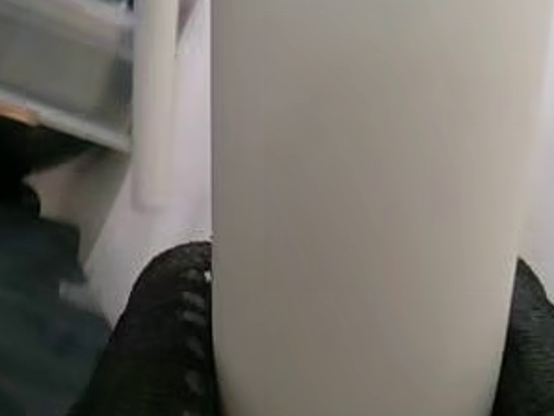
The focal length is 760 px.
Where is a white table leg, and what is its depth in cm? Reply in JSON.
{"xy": [387, 186], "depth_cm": 5.8}
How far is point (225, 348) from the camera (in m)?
0.066
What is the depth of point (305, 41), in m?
0.058
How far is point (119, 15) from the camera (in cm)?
82.9
